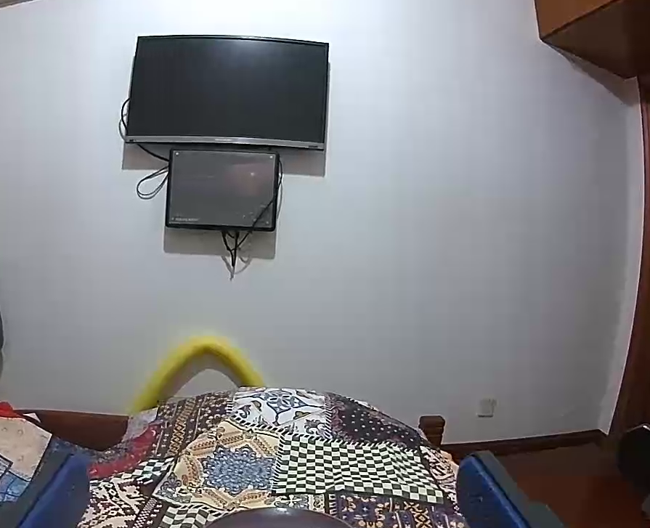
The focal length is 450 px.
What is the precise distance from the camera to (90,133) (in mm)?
1499

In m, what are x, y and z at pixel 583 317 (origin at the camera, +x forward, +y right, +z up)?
(1.978, 1.314, -0.218)

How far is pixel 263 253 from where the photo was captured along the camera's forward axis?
1.66m

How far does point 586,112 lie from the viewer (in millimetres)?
1905

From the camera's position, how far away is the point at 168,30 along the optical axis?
5.012ft

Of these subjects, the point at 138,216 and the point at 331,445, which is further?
the point at 138,216

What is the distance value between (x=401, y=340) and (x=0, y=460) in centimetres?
149.1

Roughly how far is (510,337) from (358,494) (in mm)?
1537

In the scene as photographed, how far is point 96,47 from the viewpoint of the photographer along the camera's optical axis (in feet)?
4.84

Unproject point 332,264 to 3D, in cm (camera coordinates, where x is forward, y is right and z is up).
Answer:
(171.3, 3.1, 0.1)

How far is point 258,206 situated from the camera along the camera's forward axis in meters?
1.57

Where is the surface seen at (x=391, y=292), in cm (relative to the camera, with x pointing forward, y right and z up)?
(176.7, 26.4, -10.9)

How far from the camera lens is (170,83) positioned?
1.48m

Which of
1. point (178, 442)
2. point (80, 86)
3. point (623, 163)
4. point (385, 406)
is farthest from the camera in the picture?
point (623, 163)

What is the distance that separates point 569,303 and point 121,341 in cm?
201.9

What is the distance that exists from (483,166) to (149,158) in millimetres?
1344

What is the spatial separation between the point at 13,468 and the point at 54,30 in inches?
65.49

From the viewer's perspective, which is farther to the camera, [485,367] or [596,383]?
[596,383]

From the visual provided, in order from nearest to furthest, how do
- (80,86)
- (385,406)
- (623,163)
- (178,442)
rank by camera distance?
(178,442)
(80,86)
(385,406)
(623,163)

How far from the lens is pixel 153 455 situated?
69.8 cm

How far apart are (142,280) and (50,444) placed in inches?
31.07

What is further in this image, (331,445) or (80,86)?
(80,86)

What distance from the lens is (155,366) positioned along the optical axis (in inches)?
63.22
